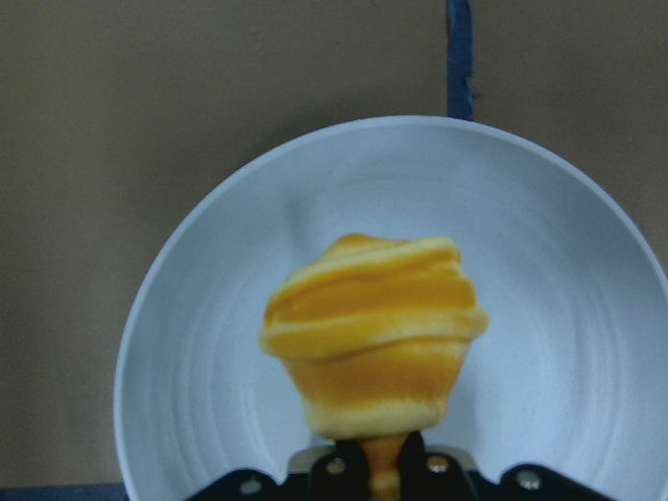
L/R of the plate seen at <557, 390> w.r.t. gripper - right
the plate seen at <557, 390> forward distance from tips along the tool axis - 3.5 centimeters
